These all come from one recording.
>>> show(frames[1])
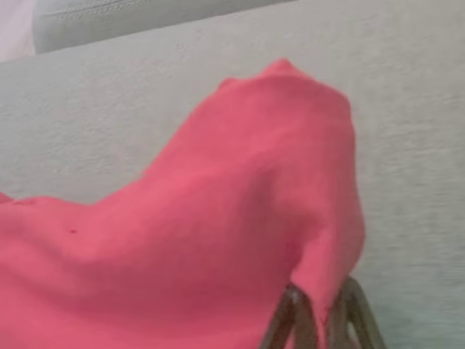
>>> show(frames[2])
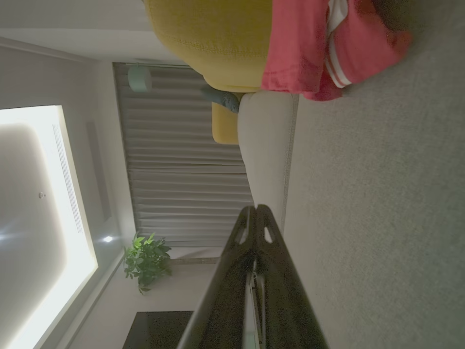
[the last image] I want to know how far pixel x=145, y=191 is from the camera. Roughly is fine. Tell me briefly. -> The camera sees pixel x=145, y=191 at a depth of 4119 millimetres.
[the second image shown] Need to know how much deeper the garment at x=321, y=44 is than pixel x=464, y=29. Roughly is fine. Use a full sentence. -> Behind pixel x=464, y=29, at a greater camera distance, sits the garment at x=321, y=44, by 52 millimetres.
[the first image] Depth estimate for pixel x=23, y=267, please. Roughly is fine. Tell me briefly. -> Looking through the camera, pixel x=23, y=267 is about 172 millimetres away.
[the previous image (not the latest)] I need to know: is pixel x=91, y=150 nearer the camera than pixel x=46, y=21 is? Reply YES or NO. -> YES.
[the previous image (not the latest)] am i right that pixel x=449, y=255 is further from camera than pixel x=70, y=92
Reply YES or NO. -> NO.
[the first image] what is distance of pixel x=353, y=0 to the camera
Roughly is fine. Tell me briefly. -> The picture puts pixel x=353, y=0 at a depth of 329 millimetres.
